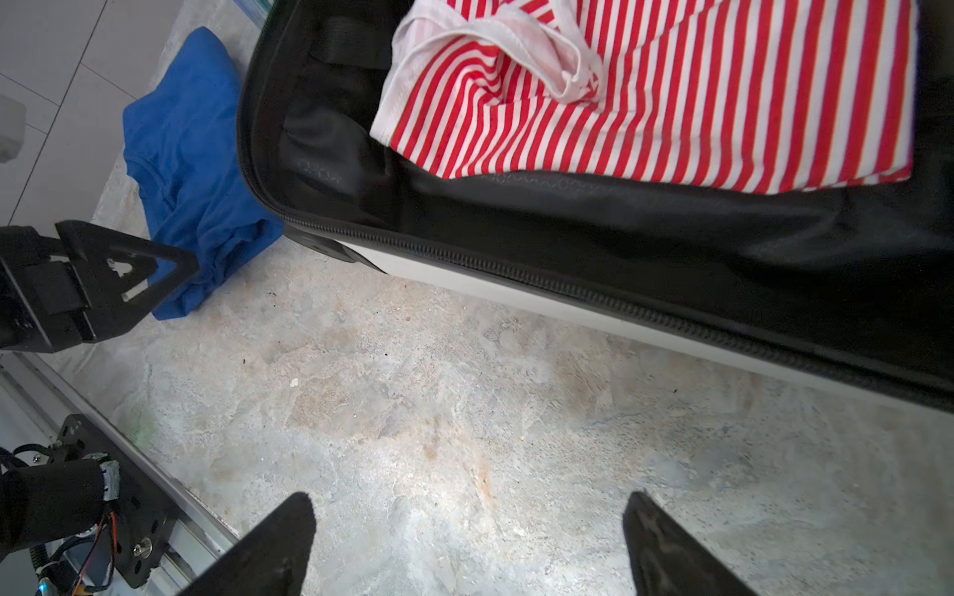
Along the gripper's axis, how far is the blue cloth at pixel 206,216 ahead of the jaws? Approximately 27.6 centimetres.
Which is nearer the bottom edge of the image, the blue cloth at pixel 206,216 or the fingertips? The fingertips are closer to the bottom edge than the blue cloth at pixel 206,216.
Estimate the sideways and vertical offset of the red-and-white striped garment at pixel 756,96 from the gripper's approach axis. Go 15.4 centimetres to the right and 10.7 centimetres up.
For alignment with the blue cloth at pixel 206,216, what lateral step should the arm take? 24.3 centimetres to the left, roughly.
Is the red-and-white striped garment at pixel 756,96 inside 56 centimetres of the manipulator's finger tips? Yes.
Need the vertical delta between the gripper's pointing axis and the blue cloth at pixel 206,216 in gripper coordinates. About 2.7 centimetres up.
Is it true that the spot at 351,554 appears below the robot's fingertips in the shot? Yes.
